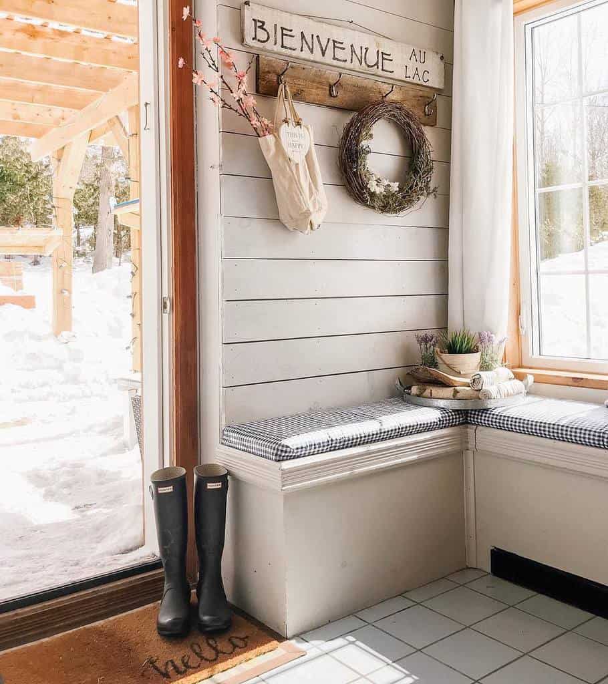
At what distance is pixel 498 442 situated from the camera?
2336 mm

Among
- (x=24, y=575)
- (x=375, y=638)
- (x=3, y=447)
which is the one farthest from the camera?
(x=3, y=447)

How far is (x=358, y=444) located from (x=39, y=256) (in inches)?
57.3

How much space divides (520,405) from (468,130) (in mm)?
1148

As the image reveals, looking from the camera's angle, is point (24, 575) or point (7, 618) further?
point (24, 575)

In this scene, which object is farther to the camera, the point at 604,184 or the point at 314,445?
the point at 604,184

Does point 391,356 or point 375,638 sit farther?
point 391,356

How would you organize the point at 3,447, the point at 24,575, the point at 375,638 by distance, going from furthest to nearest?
the point at 3,447
the point at 24,575
the point at 375,638

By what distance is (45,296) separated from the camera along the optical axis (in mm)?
2627

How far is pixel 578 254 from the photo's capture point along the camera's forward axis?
8.67 feet

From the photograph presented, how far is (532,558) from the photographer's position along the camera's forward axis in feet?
7.47

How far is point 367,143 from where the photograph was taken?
8.21ft

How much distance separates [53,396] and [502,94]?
7.63ft

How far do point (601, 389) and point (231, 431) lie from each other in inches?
56.3

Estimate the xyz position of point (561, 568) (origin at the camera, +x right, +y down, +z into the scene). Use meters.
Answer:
(0.87, 0.77, 2.19)

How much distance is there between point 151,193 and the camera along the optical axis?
230 centimetres

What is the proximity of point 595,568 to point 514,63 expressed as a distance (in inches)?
80.6

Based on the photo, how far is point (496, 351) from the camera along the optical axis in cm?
266

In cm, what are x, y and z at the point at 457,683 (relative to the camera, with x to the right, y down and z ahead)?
(41, 90, 171)

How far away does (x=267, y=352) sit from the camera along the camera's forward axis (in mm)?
2309

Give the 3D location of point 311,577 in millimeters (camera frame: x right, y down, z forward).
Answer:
(22, 745, 2051)

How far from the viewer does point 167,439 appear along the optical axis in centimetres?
232

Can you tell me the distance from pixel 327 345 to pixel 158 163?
896 mm
